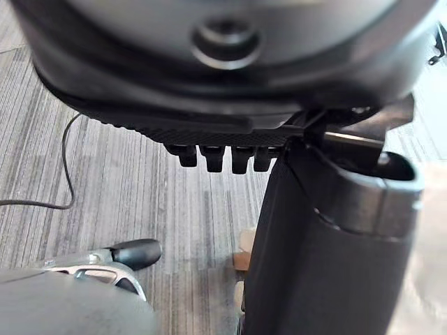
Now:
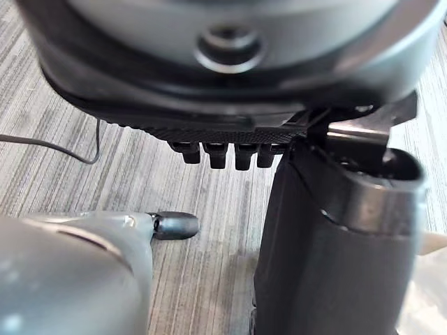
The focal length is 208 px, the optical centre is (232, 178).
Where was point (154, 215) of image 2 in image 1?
[109, 249]
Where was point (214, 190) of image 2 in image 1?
[173, 208]
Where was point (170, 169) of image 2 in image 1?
[120, 197]
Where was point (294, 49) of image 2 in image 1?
moved
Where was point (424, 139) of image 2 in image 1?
hidden
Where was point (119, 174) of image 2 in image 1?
[64, 214]
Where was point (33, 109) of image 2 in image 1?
out of view
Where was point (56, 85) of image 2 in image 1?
on the gripper
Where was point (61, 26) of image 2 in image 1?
on the gripper
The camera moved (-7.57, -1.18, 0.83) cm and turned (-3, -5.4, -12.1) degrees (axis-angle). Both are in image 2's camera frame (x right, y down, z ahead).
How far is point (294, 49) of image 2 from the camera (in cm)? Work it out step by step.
Same point in image 1: it moved, so can't triangulate
Estimated depth ≈ 4.7 cm
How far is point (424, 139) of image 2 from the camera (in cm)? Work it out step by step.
Same point in image 1: hidden, so can't triangulate
Estimated depth ≈ 77.0 cm
